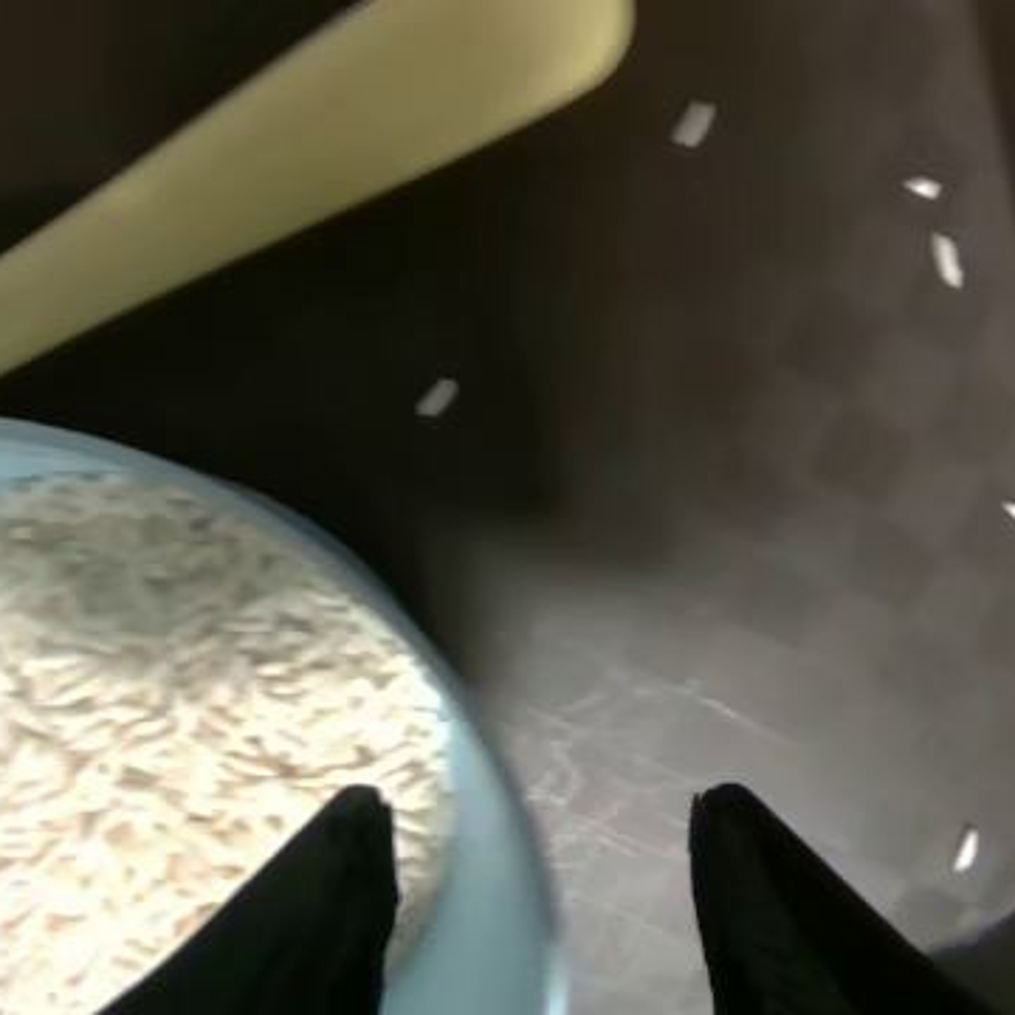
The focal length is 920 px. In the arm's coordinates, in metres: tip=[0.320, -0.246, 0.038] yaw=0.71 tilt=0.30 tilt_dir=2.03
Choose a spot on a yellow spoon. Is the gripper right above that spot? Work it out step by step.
Yellow spoon: at (424, 74)
Where the gripper would land: (506, 686)
Error right in the picture ≈ -0.011 m
Error up in the picture ≈ 0.085 m
Picture right, in the arm's axes = (cos(yaw), sin(yaw)) = (cos(0.71), sin(0.71)) = (0.758, 0.652)
Picture up, in the arm's axes = (-sin(yaw), cos(yaw)) = (-0.652, 0.758)
Move = error right · picture right + error up · picture up = -0.011 · (0.758, 0.652) + 0.085 · (-0.652, 0.758) = (-0.064, 0.057) m
Goal = tip + move = (0.320, -0.246) + (-0.064, 0.057) = (0.256, -0.189) m
Distance to move = √((-0.064)² + 0.057²) = 0.086 m
Lined up (within 0.02 m)? 0.086 ≥ 0.02, so no
